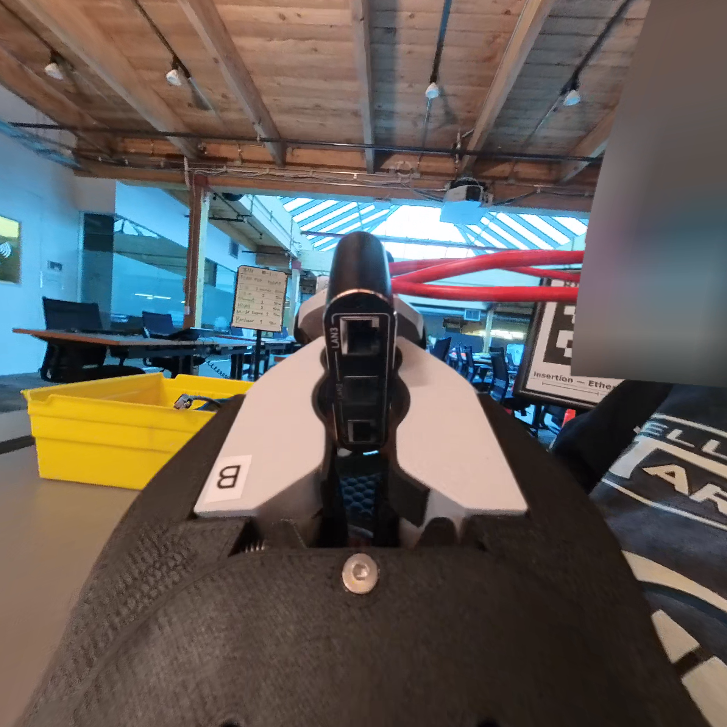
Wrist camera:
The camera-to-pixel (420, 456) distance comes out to 0.07 meters.
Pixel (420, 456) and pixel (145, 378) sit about 0.55 meters from each other.
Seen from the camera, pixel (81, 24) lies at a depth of 2.60 meters.
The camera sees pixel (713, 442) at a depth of 0.19 meters.
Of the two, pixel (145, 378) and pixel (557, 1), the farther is pixel (557, 1).
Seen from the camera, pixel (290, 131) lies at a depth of 3.85 meters.
